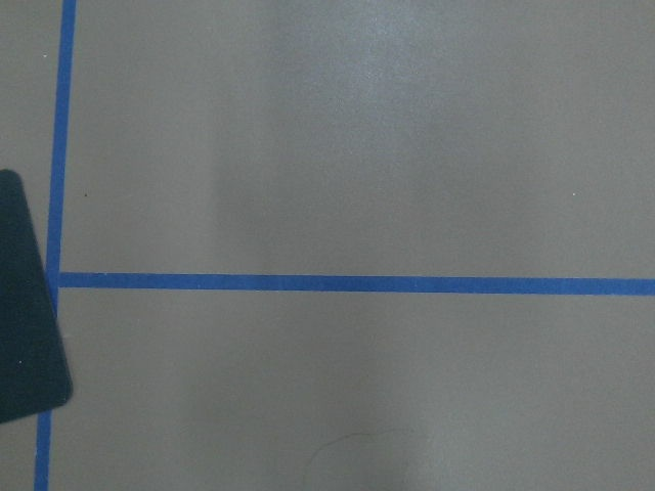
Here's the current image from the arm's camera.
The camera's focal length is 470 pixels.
Q: Tell me how far into the scene the surface at x=272, y=184 sits, measured from the camera.
Options: 30.9 centimetres | 134.3 centimetres | 50.4 centimetres | 82.3 centimetres
A: 30.9 centimetres
Q: What's the range from the camera to the surface at x=82, y=138?
Options: 152.4 centimetres | 32.1 centimetres | 69.9 centimetres
A: 32.1 centimetres
Q: distance from camera to the surface at x=76, y=150?
Options: 32.0 centimetres | 95.4 centimetres | 55.3 centimetres | 164.7 centimetres
A: 32.0 centimetres
Q: Tell me how far into the scene the surface at x=85, y=113 sits, measured from the camera.
Options: 32.2 centimetres | 53.5 centimetres
A: 32.2 centimetres
